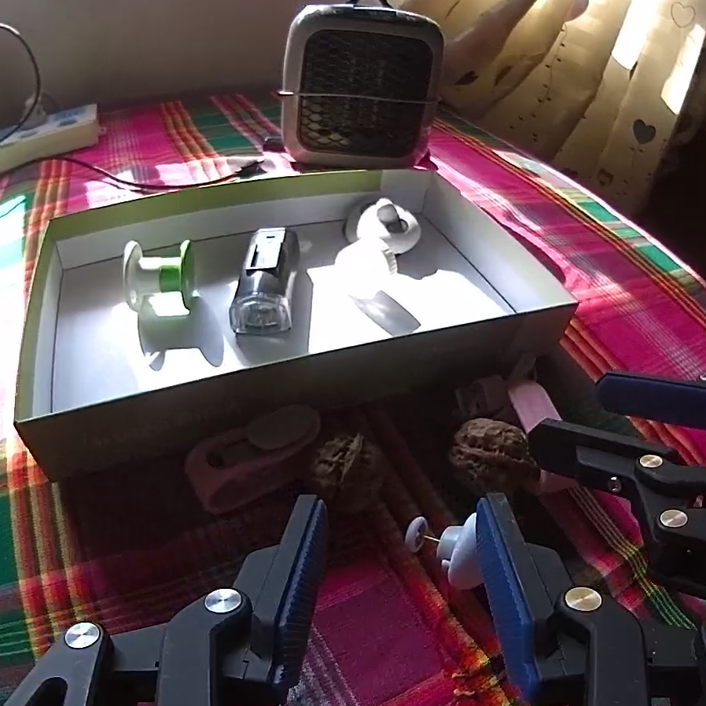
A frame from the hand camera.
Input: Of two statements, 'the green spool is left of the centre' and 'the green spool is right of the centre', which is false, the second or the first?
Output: The second.
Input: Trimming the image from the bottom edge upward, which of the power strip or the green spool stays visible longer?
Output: The power strip.
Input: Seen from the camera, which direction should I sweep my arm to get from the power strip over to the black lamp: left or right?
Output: Right.
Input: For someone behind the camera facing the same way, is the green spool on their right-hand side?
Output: No.
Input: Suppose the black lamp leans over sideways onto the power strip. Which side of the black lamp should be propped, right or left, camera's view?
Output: Left.
